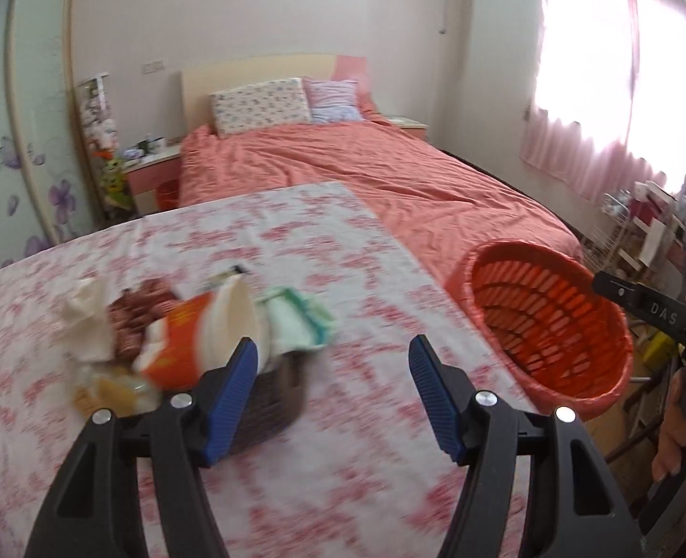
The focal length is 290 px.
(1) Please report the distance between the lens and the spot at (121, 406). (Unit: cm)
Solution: 14.8cm
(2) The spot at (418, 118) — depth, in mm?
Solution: 2579mm
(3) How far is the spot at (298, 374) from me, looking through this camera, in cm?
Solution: 19.5cm
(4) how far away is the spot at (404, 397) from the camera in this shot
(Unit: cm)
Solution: 19.7cm
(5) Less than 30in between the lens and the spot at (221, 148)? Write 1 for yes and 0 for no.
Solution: 0
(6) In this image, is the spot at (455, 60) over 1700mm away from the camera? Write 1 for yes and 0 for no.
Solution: 1
